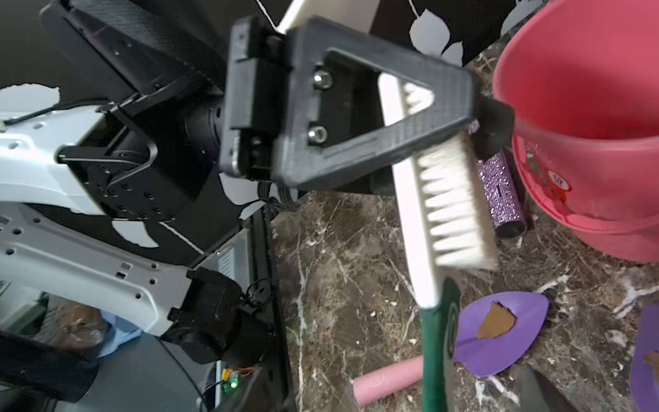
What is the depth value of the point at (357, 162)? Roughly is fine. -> Approximately 14 cm.
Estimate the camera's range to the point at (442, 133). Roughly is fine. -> Approximately 12 cm.
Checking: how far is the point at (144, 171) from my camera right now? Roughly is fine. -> Approximately 24 cm.
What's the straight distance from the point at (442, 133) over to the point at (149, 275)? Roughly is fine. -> Approximately 41 cm.
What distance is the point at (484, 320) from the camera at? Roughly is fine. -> Approximately 35 cm.
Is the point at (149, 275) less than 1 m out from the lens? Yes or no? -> Yes.
